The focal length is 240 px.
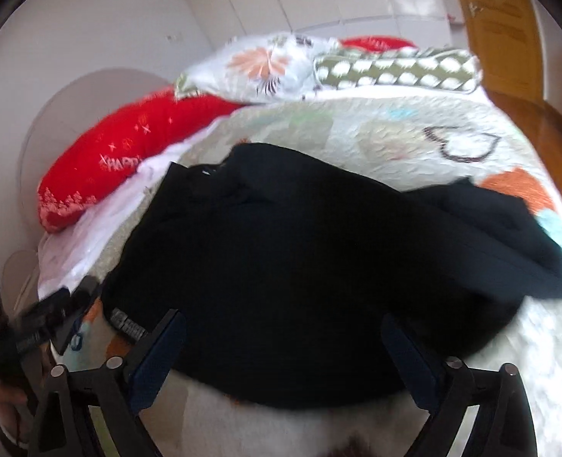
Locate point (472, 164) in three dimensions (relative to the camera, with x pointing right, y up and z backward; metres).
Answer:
(0.223, 0.079, -0.202)

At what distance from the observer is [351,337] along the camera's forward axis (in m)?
0.137

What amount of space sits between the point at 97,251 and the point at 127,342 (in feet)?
1.013

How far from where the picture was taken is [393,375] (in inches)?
4.48

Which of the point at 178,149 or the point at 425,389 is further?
the point at 178,149

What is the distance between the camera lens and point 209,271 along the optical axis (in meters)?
0.212

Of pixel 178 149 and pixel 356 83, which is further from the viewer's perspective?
pixel 178 149

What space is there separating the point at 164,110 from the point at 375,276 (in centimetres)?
74.6

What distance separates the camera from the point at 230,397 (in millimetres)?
144

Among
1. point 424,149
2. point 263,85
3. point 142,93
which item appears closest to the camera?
point 424,149

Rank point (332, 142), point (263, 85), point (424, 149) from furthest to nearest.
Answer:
point (263, 85)
point (332, 142)
point (424, 149)

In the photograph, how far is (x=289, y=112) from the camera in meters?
0.472

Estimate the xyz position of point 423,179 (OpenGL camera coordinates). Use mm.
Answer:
(153, 55, -218)

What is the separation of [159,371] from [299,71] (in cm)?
72.5

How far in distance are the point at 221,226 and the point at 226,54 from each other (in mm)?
654

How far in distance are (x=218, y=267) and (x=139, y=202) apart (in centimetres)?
37.5

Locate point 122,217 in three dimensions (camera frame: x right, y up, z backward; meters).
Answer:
(-0.367, 0.032, -0.459)

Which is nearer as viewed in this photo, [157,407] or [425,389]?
[425,389]

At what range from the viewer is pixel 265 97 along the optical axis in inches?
22.06

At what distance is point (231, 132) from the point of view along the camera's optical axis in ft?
1.702

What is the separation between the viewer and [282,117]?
0.460 metres

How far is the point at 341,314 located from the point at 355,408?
2.65 inches

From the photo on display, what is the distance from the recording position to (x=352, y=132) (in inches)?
13.11
